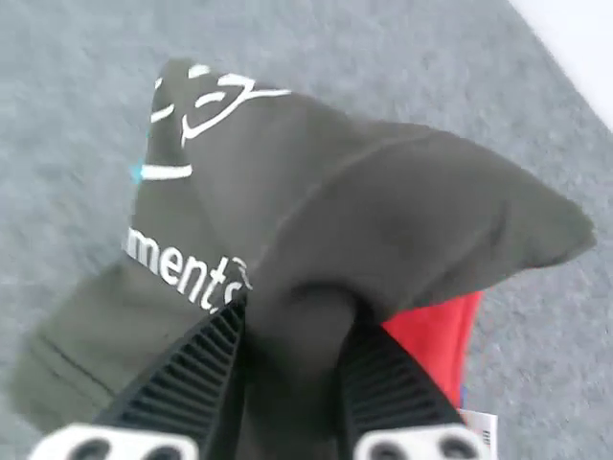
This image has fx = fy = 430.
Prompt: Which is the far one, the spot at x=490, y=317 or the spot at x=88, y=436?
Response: The spot at x=490, y=317.

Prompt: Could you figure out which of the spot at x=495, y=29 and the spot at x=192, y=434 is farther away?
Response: The spot at x=495, y=29.

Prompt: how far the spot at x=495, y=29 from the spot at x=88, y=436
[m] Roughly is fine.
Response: 0.39 metres.

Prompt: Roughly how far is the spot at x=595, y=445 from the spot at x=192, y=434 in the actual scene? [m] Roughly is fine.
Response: 0.27 metres.

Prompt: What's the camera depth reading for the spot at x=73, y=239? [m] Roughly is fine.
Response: 0.24 metres.

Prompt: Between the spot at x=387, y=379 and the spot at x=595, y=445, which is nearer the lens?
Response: The spot at x=387, y=379.

